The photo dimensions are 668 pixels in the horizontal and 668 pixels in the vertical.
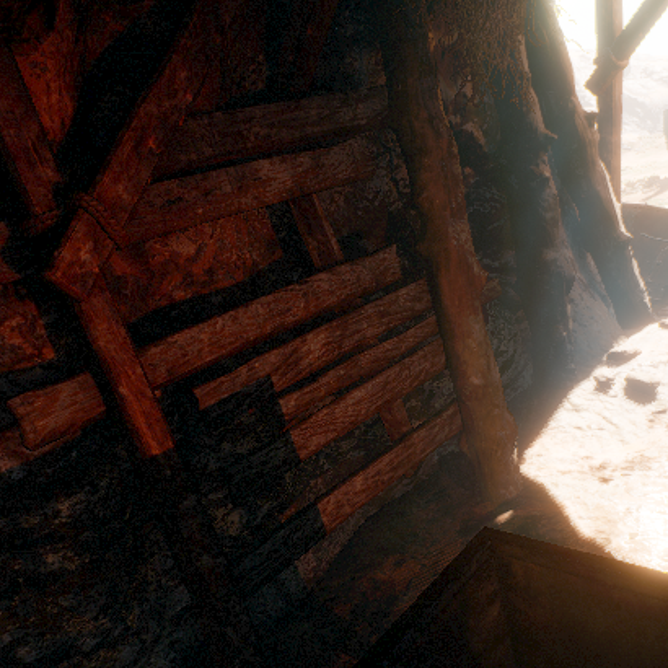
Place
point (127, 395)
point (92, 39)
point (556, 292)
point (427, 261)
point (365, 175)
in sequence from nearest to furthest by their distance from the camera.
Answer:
point (127, 395), point (92, 39), point (365, 175), point (427, 261), point (556, 292)

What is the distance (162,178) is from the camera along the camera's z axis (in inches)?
115

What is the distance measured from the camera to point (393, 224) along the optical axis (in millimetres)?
4482

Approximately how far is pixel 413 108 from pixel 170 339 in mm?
2274

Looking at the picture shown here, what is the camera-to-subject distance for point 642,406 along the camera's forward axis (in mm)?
5368

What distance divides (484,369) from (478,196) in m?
2.06

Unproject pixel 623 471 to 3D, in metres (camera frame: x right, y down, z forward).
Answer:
(2.27, 1.12, 4.29)

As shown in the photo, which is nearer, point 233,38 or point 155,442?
point 155,442

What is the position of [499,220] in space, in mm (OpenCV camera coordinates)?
(1596, -1067, 5582)

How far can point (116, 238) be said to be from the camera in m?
2.09

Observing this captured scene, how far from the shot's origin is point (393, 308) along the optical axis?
3.79 metres

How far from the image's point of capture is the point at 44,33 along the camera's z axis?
6.96 ft

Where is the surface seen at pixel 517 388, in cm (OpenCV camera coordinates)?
(196, 63, 589)

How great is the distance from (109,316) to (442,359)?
266 cm

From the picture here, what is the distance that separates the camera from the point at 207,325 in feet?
9.02

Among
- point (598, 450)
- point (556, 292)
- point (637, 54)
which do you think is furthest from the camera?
point (637, 54)

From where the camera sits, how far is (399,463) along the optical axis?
375 centimetres

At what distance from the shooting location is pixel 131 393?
2.26m

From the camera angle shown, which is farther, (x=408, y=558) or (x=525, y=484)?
(x=525, y=484)

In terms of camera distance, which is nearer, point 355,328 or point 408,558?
point 355,328

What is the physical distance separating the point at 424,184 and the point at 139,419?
2.50m

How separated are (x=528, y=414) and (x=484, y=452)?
153 centimetres

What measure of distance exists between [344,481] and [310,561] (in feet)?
3.73
